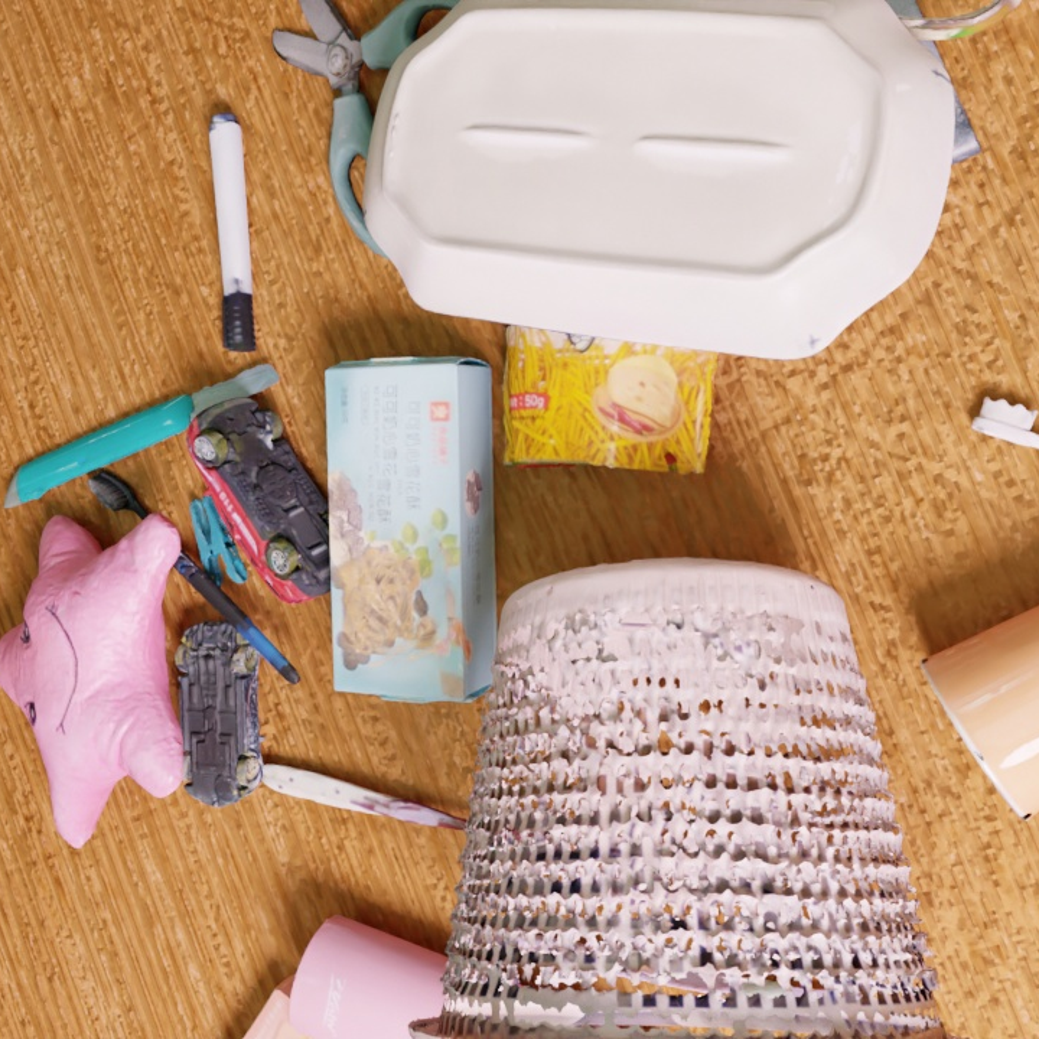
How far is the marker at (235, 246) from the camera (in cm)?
73.5
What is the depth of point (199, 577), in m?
0.744
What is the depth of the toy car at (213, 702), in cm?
75.6
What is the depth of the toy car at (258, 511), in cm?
72.0
